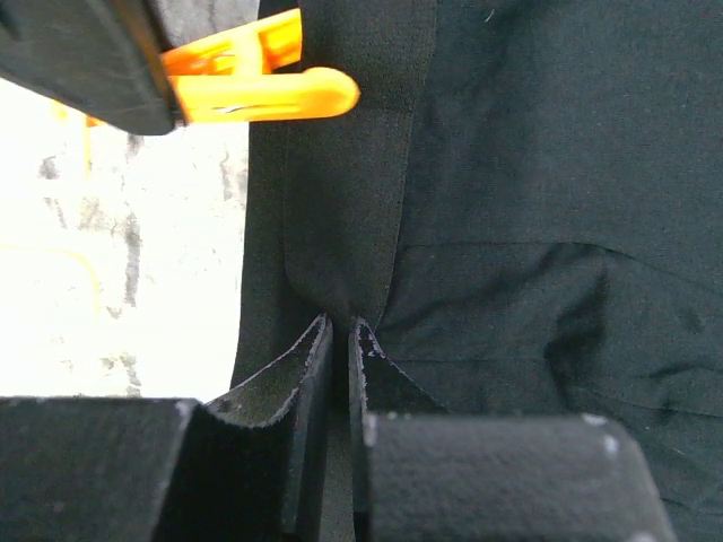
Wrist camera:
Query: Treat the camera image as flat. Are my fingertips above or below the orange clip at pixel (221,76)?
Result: The fingertips appear below the orange clip at pixel (221,76) in the camera image.
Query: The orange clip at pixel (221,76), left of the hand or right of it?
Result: For the orange clip at pixel (221,76), it's left.
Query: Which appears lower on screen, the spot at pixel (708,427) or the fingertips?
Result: In the 2D image, the spot at pixel (708,427) appears lower than the fingertips.
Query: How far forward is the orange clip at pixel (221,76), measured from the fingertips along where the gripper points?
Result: The orange clip at pixel (221,76) is 2.3 centimeters ahead.
